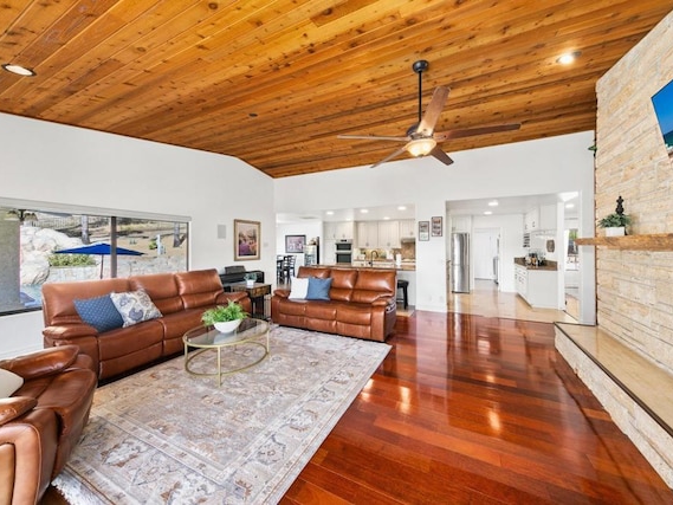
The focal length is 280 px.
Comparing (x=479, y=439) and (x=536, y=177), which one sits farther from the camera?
(x=536, y=177)

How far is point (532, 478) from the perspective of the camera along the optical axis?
1.52 metres

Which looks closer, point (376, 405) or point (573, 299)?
point (376, 405)

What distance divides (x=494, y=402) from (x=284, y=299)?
10.1 ft

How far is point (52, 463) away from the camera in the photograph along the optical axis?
1.47 m

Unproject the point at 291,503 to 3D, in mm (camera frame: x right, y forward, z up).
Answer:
(-225, 1440, -1288)

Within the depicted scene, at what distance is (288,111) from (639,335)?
4.40 meters

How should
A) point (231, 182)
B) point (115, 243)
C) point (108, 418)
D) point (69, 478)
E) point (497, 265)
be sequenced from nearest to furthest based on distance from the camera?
point (69, 478)
point (108, 418)
point (115, 243)
point (231, 182)
point (497, 265)

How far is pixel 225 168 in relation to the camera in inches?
223

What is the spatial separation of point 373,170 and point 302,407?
15.6 ft

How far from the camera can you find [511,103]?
3.38 meters

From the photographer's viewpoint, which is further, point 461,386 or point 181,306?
point 181,306

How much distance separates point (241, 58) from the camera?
101 inches

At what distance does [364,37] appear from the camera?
226 cm

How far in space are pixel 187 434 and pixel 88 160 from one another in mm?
3973

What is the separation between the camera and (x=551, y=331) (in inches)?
156

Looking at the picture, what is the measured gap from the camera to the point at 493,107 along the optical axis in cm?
347

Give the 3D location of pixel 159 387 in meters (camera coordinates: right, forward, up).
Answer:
(-1.61, 2.61, -1.23)

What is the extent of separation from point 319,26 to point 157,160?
3719 millimetres

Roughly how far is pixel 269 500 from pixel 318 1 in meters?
3.05

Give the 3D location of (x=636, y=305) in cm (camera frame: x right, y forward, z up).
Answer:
(268, 238, -47)

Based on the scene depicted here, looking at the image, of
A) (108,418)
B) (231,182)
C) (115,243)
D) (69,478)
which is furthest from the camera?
(231,182)

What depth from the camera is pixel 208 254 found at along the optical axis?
540 cm
